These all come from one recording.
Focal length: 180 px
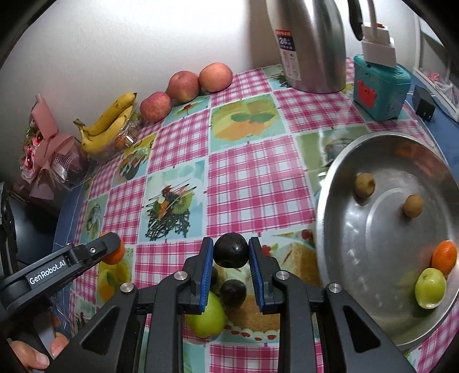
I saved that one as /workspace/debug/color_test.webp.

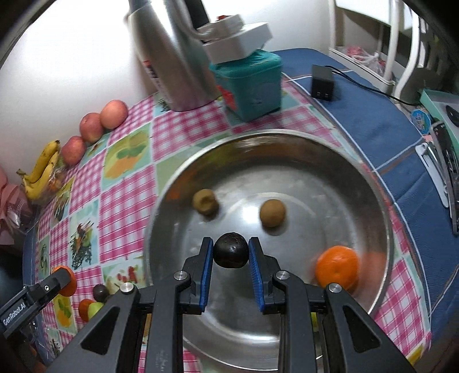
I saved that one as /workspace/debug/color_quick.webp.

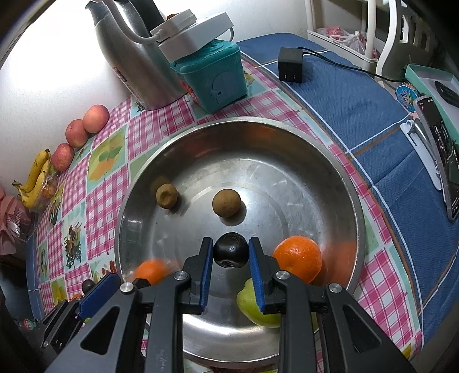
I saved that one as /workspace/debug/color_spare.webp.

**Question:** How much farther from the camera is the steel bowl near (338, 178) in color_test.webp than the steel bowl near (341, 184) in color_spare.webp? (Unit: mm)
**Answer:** 23 mm

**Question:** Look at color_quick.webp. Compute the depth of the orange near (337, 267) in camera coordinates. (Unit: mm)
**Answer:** 106 mm

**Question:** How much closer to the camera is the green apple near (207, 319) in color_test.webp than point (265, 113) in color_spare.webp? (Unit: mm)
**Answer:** 76 mm

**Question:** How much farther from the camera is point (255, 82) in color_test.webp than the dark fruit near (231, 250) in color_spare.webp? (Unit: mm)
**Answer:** 188 mm

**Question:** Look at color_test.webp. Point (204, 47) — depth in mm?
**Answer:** 280 mm

